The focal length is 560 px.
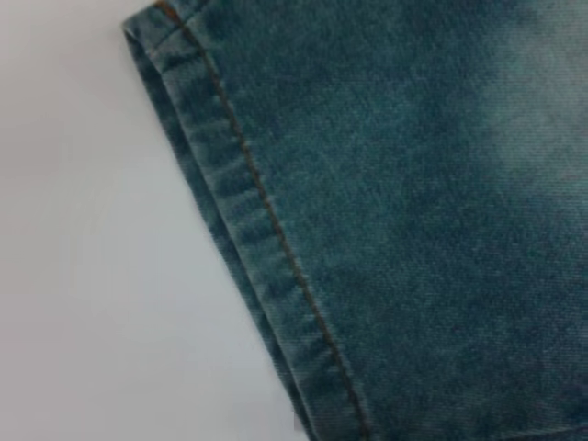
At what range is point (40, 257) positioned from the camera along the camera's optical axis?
0.20m

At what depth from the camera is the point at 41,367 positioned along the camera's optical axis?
0.692 feet

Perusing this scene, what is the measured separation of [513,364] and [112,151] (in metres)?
0.15

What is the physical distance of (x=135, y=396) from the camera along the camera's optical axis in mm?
208

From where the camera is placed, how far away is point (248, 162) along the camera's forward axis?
18.8 centimetres

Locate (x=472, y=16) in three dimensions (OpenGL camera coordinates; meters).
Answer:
(0.055, 0.062, -0.168)

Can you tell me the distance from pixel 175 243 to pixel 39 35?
3.30 inches

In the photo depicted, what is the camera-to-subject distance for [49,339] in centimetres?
20.7

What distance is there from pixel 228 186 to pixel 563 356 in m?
0.12

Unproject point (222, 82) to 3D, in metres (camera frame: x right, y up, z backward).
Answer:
(-0.021, 0.047, -0.186)

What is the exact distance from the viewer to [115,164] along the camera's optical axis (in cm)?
19.2

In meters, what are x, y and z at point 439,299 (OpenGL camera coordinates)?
(0.049, -0.025, -0.181)

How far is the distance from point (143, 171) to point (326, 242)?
67mm

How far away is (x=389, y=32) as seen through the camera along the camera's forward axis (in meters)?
0.17

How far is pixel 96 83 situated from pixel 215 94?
4.0cm

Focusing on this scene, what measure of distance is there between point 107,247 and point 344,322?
8.6cm

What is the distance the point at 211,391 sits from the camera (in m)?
0.20

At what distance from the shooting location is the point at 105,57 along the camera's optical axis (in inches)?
7.39
